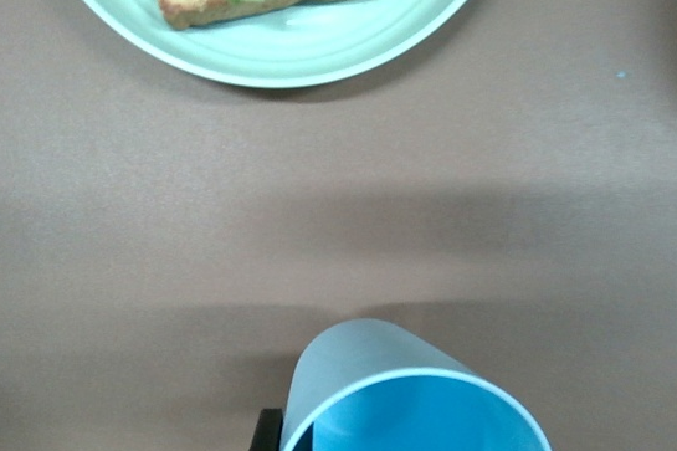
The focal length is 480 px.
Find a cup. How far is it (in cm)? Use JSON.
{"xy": [393, 408], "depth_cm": 20.5}
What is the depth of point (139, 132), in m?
0.217
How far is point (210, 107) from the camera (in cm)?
21.5
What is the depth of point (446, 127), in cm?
21.6
